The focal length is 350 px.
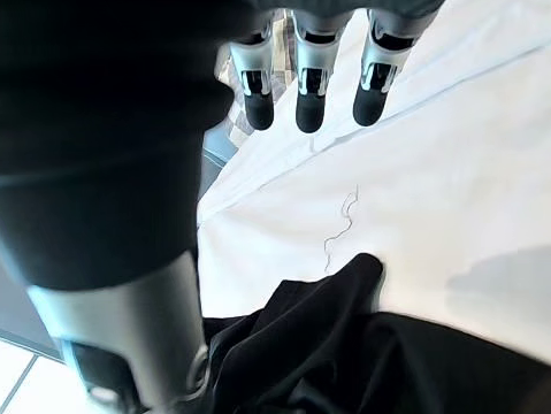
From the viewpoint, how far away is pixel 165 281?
0.071 metres

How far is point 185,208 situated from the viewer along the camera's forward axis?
6.9 centimetres

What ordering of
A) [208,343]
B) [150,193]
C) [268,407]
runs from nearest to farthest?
1. [150,193]
2. [268,407]
3. [208,343]

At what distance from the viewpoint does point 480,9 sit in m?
0.318

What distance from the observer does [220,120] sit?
0.065 m

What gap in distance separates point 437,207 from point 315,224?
0.518 ft

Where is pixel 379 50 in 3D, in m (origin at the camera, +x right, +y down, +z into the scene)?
(0.038, -0.058, 0.127)

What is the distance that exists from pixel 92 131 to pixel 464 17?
0.393 meters

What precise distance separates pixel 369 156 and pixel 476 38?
0.459 ft

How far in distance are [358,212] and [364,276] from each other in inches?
3.54

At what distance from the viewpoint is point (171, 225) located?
6.8 centimetres

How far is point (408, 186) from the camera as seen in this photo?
0.288 meters

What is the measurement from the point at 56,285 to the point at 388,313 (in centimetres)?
20.5

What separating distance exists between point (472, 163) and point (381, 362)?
0.496ft

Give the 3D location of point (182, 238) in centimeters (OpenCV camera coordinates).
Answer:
(-1.9, 0.6, 7.1)

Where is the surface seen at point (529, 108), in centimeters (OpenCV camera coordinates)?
(16.9, -6.6, 22.5)

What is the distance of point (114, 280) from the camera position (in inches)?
2.60

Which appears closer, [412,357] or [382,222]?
[412,357]

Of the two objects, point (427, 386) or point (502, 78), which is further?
point (502, 78)

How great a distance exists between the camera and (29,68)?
0.151ft

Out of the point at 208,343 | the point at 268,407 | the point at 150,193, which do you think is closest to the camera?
the point at 150,193

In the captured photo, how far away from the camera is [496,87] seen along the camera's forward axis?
0.260 metres
